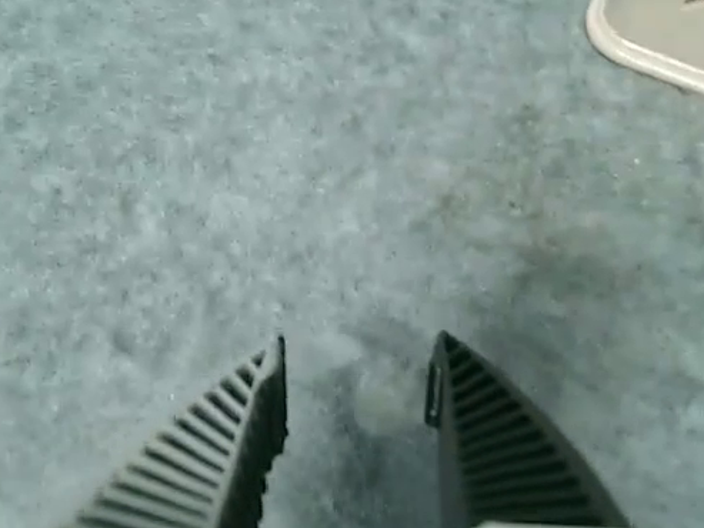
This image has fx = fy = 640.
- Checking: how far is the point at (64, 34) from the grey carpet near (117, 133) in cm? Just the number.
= 5.1
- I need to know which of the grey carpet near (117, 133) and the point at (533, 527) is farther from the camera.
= grey carpet near (117, 133)
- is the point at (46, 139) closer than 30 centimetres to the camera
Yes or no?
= Yes
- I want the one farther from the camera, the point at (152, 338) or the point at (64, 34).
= point at (64, 34)
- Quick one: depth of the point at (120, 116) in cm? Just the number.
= 21.1
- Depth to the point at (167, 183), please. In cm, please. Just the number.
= 19.9
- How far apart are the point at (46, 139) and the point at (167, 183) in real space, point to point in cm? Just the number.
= 4.5
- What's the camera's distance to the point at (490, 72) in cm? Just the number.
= 20.9
